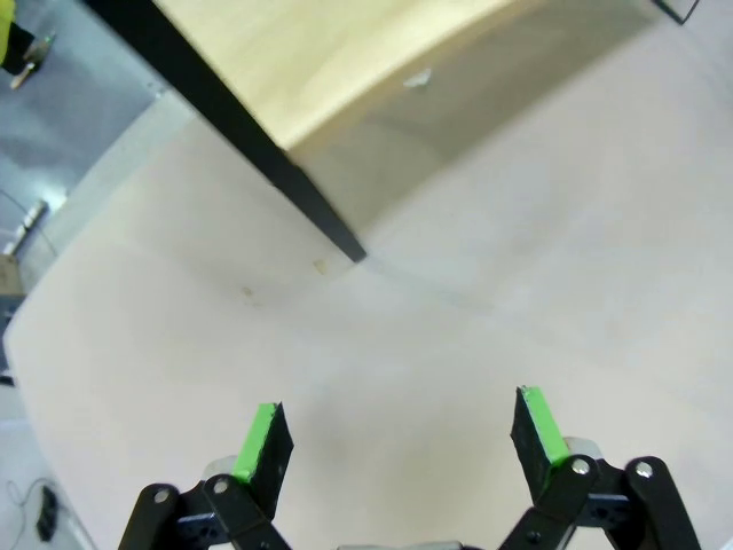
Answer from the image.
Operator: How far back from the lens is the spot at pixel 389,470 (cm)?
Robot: around 26.7 cm
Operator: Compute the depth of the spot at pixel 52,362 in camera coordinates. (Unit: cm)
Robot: around 33.0 cm
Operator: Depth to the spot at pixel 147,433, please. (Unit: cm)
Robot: around 30.0 cm
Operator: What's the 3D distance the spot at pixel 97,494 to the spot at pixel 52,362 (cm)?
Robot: around 14.0 cm
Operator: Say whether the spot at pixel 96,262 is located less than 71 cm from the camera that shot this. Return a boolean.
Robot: true
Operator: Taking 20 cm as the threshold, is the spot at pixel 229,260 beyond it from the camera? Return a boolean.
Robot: true
